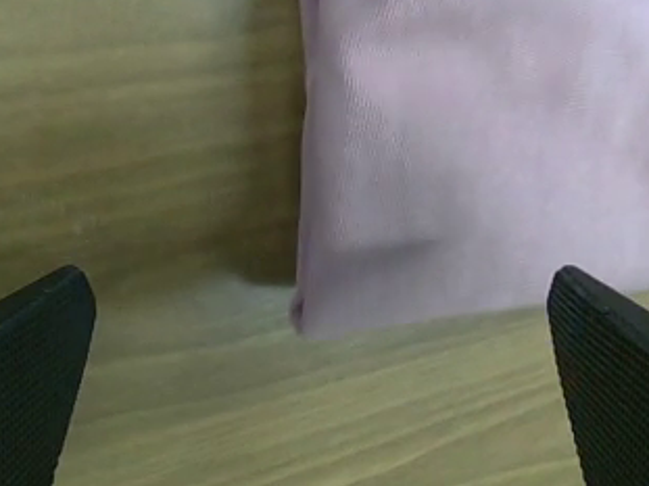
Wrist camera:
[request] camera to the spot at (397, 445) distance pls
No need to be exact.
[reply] The depth is 0.21m.
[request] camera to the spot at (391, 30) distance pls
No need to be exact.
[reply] The depth is 0.15m.
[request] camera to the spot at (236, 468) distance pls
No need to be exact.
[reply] The depth is 0.20m.
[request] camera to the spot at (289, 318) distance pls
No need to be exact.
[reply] The depth is 0.19m.
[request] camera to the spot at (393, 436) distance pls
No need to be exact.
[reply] The depth is 0.21m.
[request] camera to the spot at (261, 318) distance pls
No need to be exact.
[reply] The depth is 0.19m.
